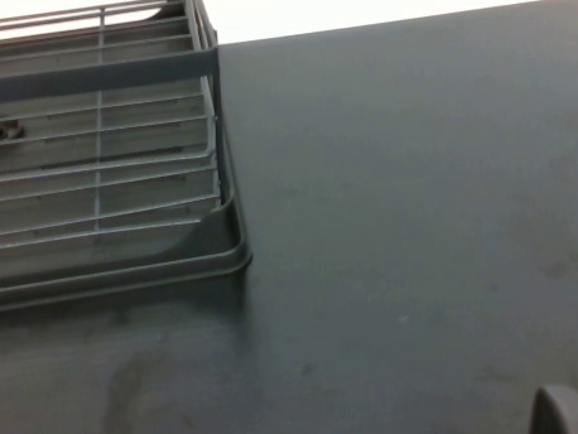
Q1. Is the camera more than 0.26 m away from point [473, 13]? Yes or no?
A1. Yes

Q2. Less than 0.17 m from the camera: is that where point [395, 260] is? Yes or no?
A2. No

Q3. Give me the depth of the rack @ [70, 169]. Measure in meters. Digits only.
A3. 0.480

